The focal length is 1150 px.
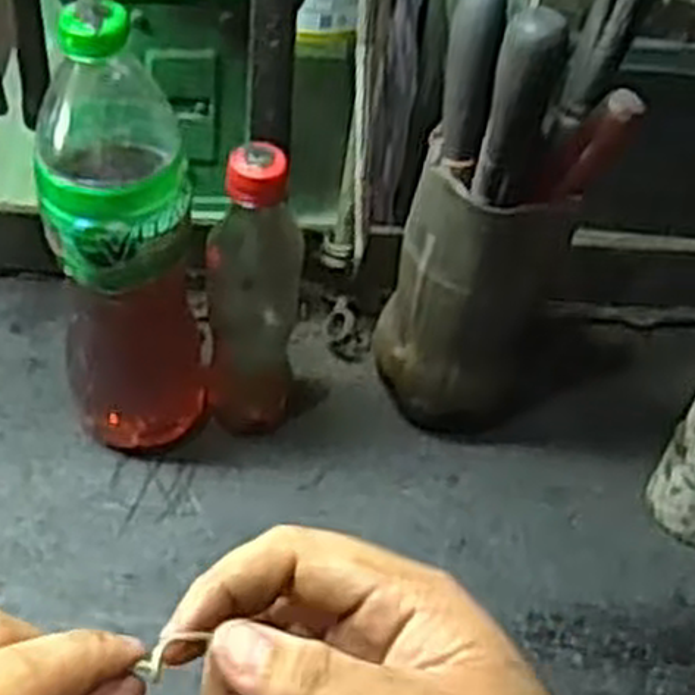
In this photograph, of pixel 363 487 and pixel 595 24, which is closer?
pixel 595 24

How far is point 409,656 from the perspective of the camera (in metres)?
0.279

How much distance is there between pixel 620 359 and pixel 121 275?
370mm

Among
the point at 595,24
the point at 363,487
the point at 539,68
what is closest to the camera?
the point at 539,68

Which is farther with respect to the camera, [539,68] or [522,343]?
[522,343]

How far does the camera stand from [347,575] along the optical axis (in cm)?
28.5

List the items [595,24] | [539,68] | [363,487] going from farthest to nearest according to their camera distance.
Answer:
[363,487]
[595,24]
[539,68]

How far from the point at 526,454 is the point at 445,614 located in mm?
456

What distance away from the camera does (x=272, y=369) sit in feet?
2.289

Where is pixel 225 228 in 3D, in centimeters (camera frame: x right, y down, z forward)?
(-6.6, -6.3, 62.3)

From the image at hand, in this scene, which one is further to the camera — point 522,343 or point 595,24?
point 522,343

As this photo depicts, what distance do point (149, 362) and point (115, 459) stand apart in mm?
74

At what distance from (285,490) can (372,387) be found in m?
0.101

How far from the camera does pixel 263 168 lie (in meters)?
0.592

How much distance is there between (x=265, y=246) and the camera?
2.043 feet

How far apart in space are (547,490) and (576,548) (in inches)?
1.69

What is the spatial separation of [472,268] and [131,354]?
0.196 metres

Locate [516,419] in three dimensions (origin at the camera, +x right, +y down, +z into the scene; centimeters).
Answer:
(10.7, 4.8, 74.8)

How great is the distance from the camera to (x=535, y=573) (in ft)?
2.208

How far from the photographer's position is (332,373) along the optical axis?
75.5 cm

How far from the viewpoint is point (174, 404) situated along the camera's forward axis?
695 mm

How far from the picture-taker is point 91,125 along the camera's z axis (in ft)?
1.812

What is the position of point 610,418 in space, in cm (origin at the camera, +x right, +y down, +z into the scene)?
(16.9, 4.7, 75.9)
